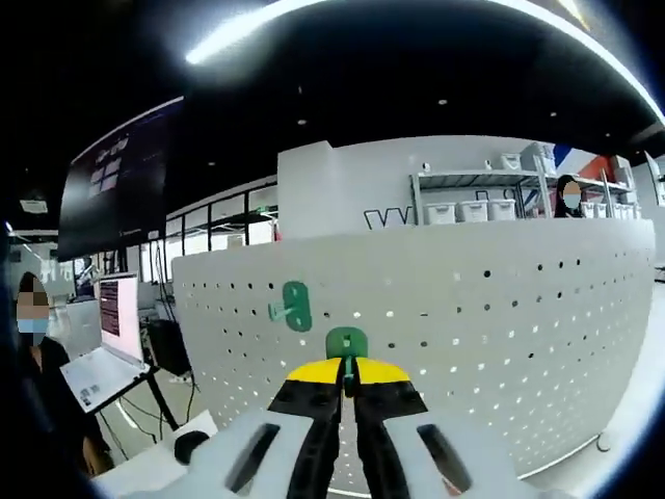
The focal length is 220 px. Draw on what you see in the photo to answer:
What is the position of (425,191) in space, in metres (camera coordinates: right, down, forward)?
(0.963, -0.765, 2.453)

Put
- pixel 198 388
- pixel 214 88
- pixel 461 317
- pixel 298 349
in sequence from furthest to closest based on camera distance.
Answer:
pixel 214 88 > pixel 198 388 > pixel 298 349 > pixel 461 317

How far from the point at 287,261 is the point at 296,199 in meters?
2.727

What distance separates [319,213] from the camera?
2672 mm

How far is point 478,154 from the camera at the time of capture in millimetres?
2266

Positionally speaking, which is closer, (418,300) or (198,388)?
(418,300)

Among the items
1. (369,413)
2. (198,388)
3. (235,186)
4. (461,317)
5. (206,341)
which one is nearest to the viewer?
(369,413)

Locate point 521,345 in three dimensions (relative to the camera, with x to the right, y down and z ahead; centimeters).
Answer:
(14.6, 7.5, 12.8)

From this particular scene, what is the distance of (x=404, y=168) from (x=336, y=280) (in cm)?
270.1

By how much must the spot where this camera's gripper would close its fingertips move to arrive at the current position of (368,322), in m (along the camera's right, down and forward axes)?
(0.006, -0.003, 0.036)

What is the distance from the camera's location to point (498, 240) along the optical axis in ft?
0.440

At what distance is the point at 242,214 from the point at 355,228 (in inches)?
88.13

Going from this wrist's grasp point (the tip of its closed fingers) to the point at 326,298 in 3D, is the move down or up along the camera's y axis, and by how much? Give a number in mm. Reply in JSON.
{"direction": "up", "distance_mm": 20}

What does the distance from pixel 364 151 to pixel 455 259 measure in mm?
2861

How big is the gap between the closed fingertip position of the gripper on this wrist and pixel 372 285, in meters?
0.049

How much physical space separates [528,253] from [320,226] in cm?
260.0

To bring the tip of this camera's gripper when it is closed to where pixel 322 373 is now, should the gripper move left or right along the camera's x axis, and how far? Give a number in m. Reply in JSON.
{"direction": "left", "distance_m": 0.021}

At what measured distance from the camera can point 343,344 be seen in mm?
121

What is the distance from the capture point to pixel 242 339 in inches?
8.00

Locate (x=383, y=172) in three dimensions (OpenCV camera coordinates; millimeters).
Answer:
(480, -1042, 2589)

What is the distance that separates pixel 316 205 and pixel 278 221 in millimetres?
551

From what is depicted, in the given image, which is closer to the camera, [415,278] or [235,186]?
[415,278]

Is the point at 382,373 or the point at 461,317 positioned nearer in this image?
the point at 382,373

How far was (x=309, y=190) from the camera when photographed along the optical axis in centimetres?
271.5

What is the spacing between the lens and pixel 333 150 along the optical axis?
2.754 metres

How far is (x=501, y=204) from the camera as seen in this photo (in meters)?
1.793

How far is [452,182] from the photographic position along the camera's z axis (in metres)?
2.151
